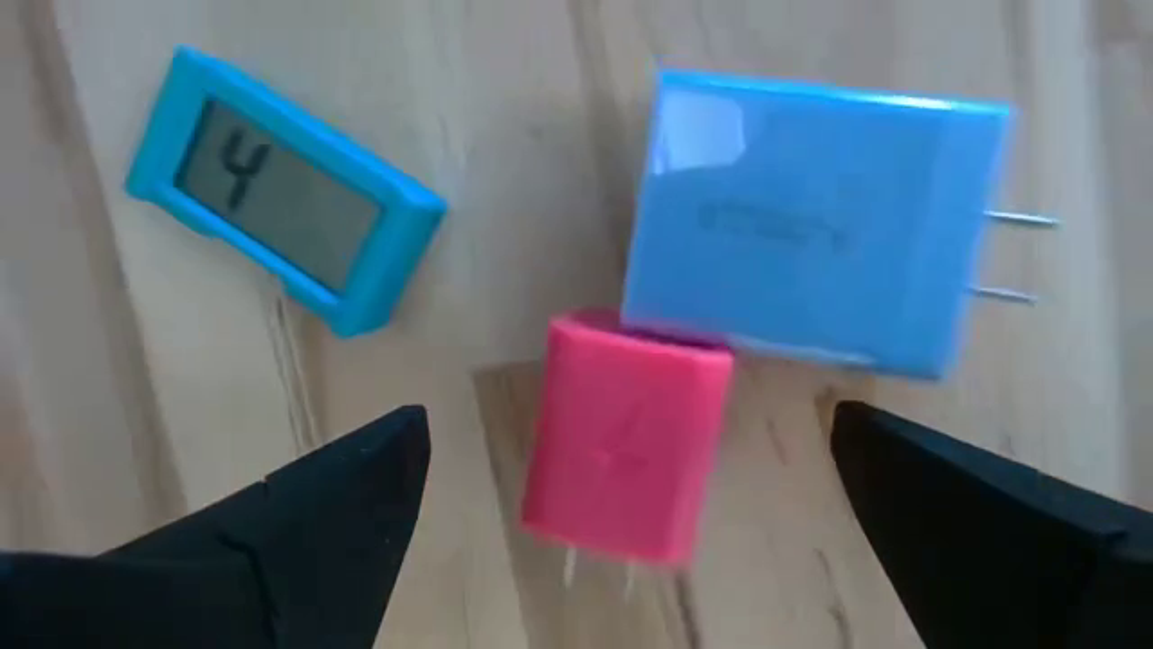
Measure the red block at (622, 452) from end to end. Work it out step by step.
Physical size ≈ 3.9 cm
Opposite edges: (605, 554), (643, 336)
Apparent size = sqrt((643 - 605)^2 + (554 - 336)^2) = 221 px
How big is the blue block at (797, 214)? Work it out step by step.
Physical size ≈ 5.4 cm
Opposite edges: (642, 190), (978, 244)
Apparent size = sqrt((978 - 642)^2 + (244 - 190)^2) = 340 px
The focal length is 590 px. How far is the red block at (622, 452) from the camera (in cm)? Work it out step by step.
Distance = focal length * physical size / apparent size = 590 * 3.9 / 221 = 10.4 cm
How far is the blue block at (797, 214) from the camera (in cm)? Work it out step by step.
Distance = focal length * physical size / apparent size = 590 * 5.4 / 340 = 9.4 cm
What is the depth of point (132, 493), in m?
0.16
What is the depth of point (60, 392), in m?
0.16
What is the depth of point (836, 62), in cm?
11.6
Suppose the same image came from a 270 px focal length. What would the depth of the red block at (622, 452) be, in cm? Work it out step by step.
Distance = focal length * physical size / apparent size = 270 * 3.9 / 221 = 4.8 cm
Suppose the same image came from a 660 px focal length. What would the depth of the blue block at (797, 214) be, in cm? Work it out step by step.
Distance = focal length * physical size / apparent size = 660 * 5.4 / 340 = 10.5 cm
